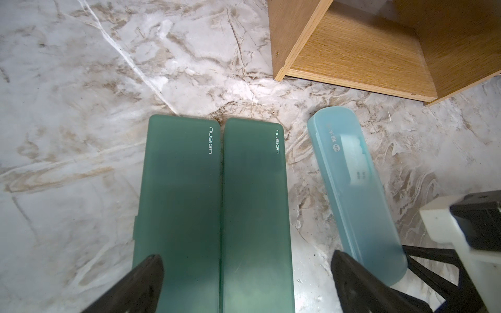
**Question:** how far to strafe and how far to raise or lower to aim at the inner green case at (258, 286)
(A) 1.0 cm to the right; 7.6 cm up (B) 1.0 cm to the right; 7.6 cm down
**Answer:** (B) 1.0 cm to the right; 7.6 cm down

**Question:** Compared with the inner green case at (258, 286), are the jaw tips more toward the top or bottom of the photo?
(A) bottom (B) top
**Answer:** (B) top

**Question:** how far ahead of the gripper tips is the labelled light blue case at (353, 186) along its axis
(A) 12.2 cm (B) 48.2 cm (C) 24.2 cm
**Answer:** (A) 12.2 cm

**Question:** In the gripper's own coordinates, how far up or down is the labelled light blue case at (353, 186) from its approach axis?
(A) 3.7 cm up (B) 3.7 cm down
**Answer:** (B) 3.7 cm down

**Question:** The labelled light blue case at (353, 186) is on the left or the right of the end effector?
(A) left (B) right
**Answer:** (B) right

